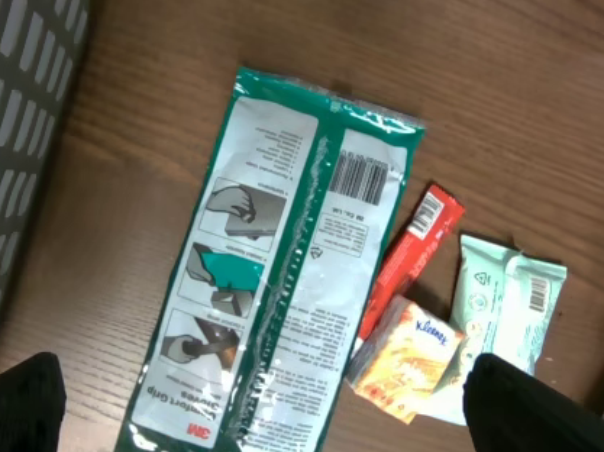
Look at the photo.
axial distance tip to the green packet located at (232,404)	158 millimeters
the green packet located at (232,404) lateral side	left
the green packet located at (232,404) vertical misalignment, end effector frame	down: 186 millimeters
